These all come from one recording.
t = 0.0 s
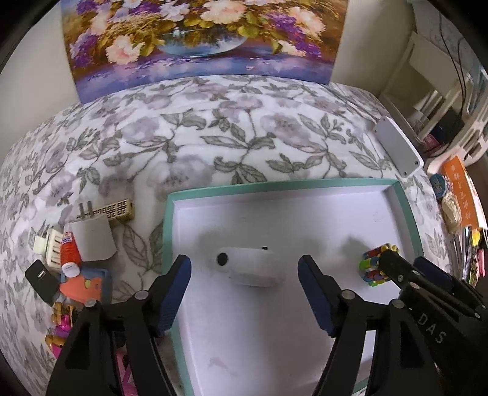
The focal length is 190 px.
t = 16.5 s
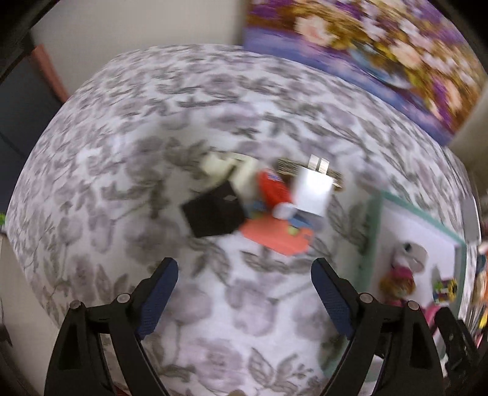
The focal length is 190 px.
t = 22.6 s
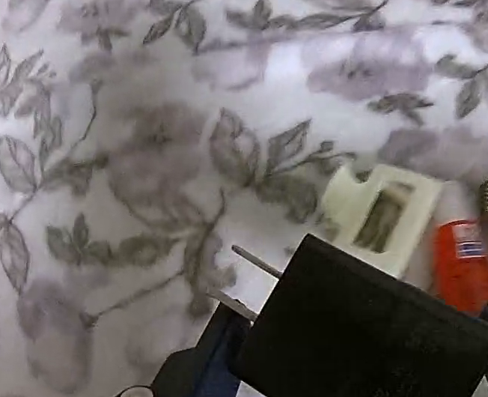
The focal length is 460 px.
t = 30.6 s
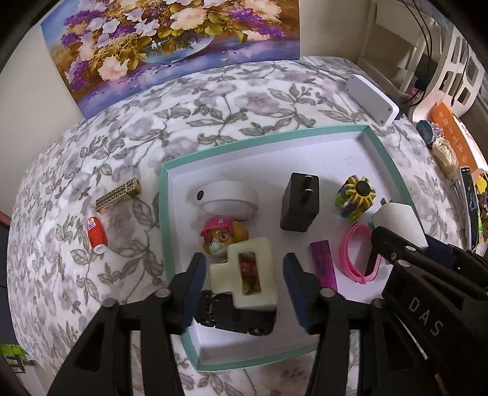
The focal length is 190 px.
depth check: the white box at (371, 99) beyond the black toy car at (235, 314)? yes
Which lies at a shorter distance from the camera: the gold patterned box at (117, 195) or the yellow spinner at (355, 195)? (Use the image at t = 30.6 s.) the yellow spinner
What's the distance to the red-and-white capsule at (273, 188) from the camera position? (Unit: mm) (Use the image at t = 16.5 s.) 176 mm
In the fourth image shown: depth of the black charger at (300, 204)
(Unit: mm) 153 mm
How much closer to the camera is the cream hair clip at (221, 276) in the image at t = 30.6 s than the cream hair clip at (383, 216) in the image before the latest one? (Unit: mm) 73 mm
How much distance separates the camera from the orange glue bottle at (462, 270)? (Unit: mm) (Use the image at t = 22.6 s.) 190 mm
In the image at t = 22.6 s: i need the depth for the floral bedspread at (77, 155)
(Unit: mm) 267 mm
